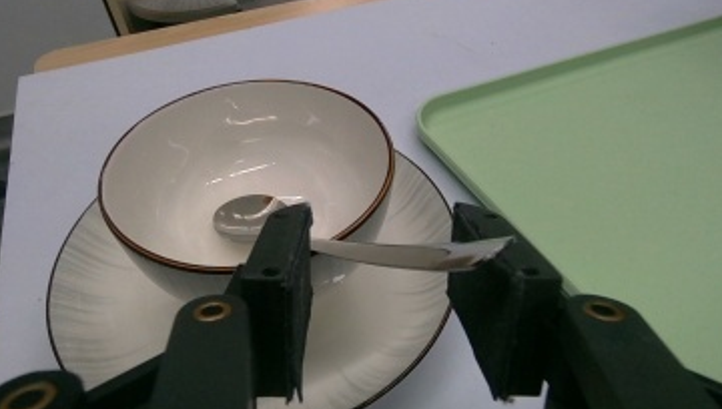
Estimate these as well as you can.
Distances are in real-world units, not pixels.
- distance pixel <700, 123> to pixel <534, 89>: 11.0 cm
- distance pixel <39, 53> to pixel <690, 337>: 151.1 cm
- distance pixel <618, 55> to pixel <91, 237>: 40.9 cm
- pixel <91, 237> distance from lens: 20.0 cm
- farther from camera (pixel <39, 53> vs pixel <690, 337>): Pixel <39, 53>
